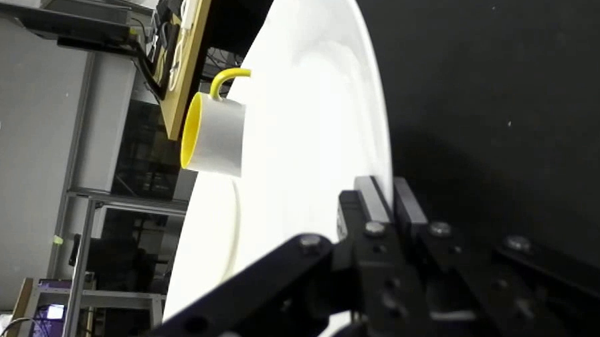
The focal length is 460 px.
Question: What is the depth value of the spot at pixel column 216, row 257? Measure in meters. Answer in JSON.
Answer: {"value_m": 0.64}

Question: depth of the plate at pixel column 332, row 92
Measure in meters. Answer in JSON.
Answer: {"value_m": 0.24}

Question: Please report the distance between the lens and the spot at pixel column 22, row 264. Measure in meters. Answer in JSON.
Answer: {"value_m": 3.80}

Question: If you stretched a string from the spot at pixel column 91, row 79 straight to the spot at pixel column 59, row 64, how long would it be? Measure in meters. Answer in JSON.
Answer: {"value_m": 0.25}

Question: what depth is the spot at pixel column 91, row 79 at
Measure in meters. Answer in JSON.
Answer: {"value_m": 3.69}

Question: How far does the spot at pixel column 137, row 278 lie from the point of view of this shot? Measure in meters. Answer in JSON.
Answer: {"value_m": 3.53}

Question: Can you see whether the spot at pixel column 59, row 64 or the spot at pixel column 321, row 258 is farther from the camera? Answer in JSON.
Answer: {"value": "spot at pixel column 59, row 64"}

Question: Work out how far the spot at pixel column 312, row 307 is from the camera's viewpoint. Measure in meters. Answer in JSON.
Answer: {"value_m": 0.12}

